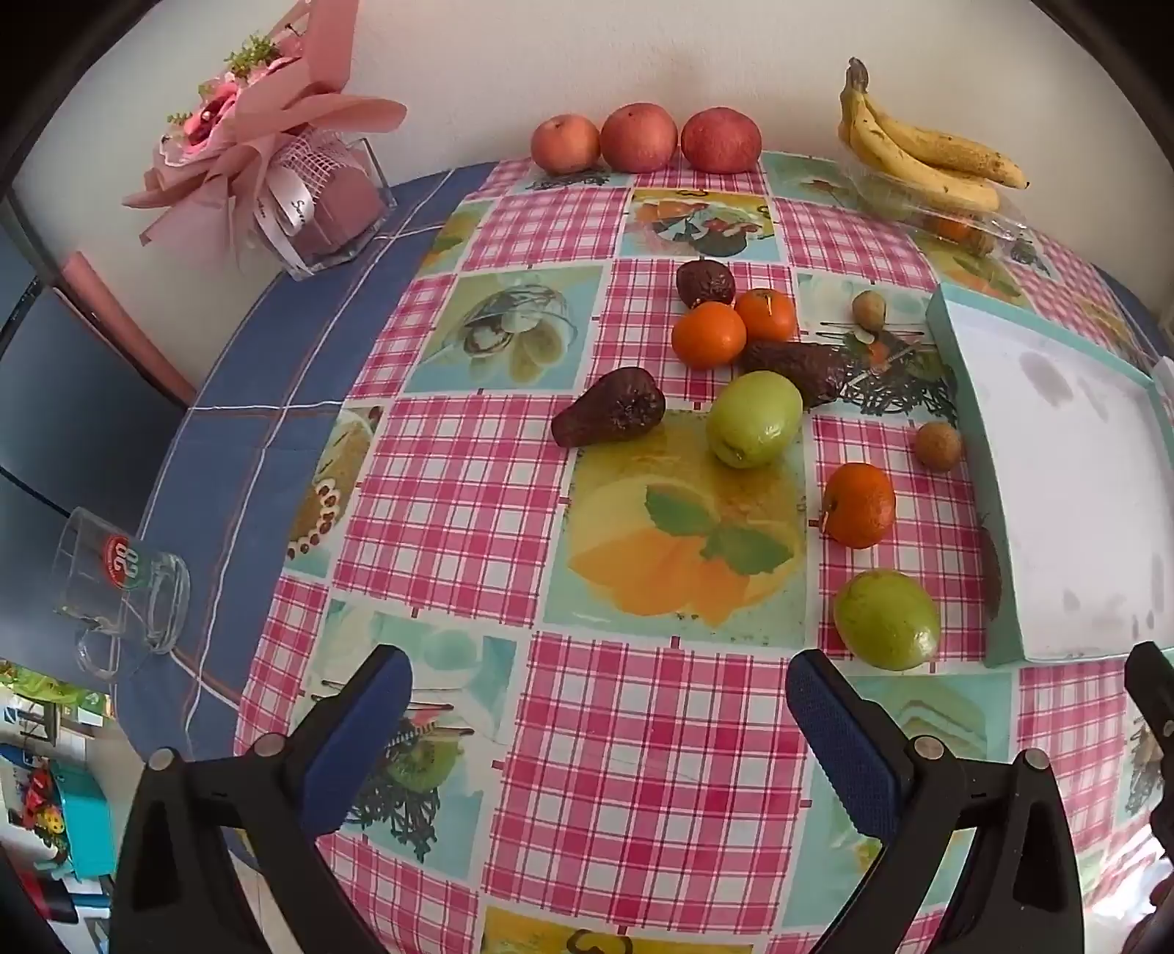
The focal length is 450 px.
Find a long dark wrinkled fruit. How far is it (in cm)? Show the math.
Location: (621, 405)
Edges: (554, 439), (658, 387)
Size in the image = sqrt((658 - 554)^2 + (439 - 387)^2) = 116 px
True size: about 5.5 cm
Depth = focal length * true size / size in the image = 450 * 5.5 / 116 = 21.3 cm
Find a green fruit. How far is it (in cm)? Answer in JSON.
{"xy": [886, 617], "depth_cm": 13.8}
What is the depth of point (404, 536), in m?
0.220
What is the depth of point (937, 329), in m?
0.207
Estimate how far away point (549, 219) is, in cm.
31.0
